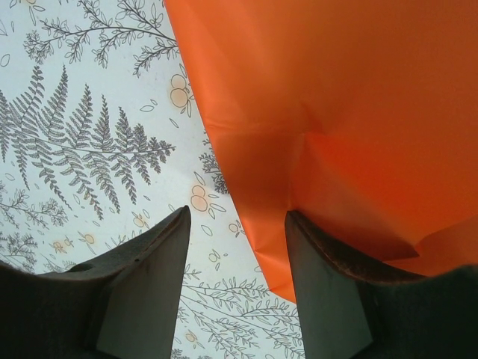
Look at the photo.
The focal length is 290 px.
State the lateral offset of the orange paper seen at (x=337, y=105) with respect to the gripper tips. (Unit: cm) Count right as positive. 4.1
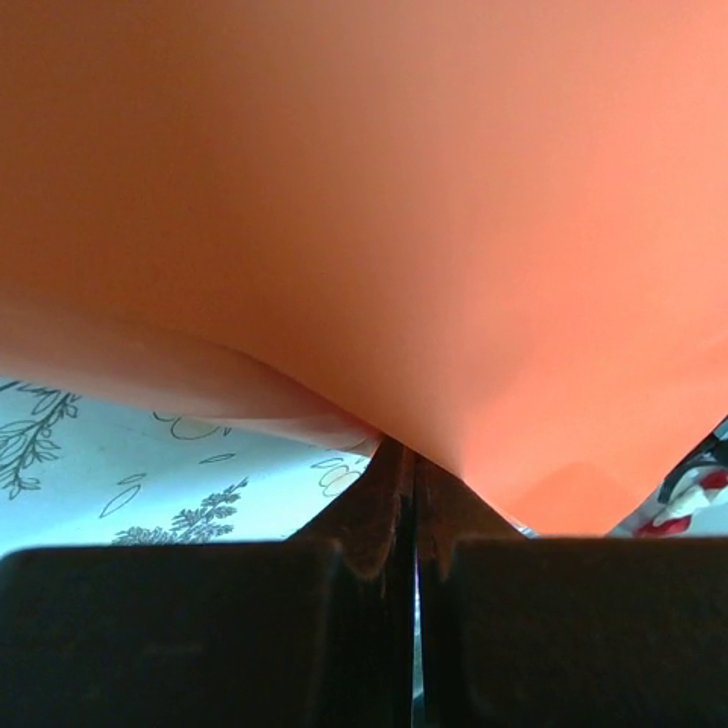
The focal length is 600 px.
State the lateral offset of the orange paper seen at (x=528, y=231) with respect to the gripper tips. (Unit: cm) Positive means right. 2.1
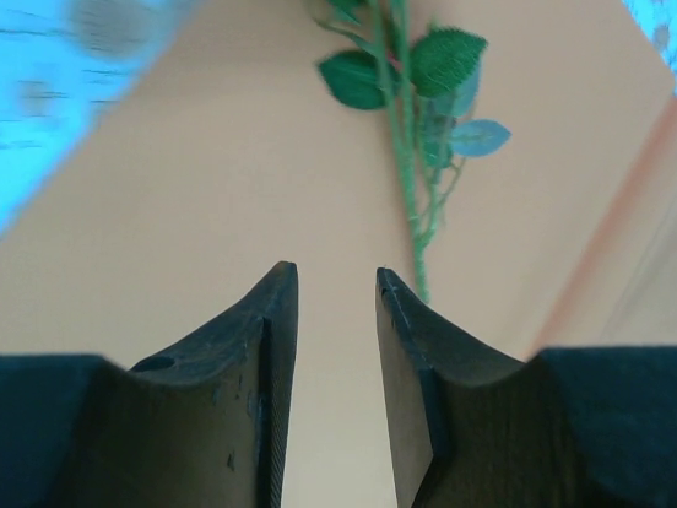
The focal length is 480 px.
State the lateral offset of the stem seen at (x=402, y=149) with respect to the gripper tips. (Unit: cm) Count right as positive. 3.4
